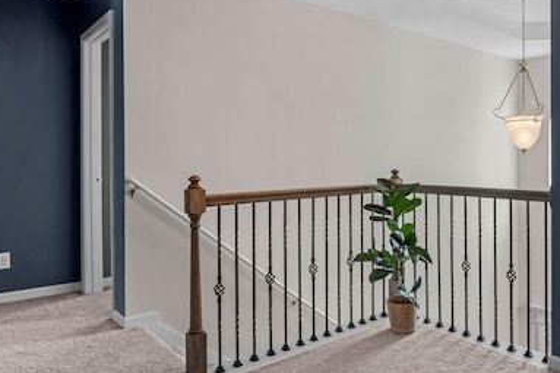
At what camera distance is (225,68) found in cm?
363

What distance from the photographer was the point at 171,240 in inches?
136

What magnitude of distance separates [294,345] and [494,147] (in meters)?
4.27

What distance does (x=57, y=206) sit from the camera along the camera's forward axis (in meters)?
4.16

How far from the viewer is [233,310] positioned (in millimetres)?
3734

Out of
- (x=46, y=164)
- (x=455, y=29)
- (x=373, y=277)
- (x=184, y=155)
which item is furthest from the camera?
(x=455, y=29)

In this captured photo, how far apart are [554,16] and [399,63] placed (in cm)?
260

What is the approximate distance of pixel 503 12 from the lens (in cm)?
456

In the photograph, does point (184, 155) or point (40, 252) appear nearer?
point (184, 155)

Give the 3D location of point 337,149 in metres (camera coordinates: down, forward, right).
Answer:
(-0.32, 4.31, 0.51)

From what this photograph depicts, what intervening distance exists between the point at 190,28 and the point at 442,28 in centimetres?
267

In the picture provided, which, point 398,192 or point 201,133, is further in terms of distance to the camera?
point 201,133

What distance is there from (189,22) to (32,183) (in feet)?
5.76

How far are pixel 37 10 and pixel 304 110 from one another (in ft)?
7.08

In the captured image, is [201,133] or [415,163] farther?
[415,163]

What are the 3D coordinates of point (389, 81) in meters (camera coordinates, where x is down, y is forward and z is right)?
(-1.04, 4.71, 1.09)

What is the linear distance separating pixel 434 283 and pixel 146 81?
3637 mm

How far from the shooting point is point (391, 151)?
4758 mm

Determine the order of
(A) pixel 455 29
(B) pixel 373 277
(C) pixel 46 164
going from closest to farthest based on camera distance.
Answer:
(B) pixel 373 277
(C) pixel 46 164
(A) pixel 455 29

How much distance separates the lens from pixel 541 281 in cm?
599

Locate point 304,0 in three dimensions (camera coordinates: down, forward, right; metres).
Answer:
(-1.54, 4.01, 0.21)

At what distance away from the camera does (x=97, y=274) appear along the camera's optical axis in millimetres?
4196

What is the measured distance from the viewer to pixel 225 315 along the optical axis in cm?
371
